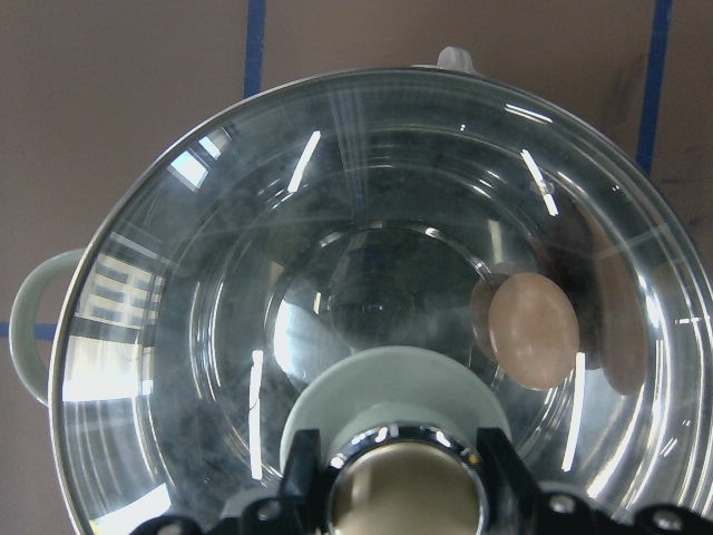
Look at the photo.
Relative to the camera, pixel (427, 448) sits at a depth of 13.0 cm.
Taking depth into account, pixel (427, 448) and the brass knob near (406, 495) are 1.2 cm apart.
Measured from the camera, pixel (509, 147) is 20.2 cm away.
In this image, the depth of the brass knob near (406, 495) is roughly 12.8 cm.
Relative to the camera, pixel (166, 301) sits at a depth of 20.5 cm.
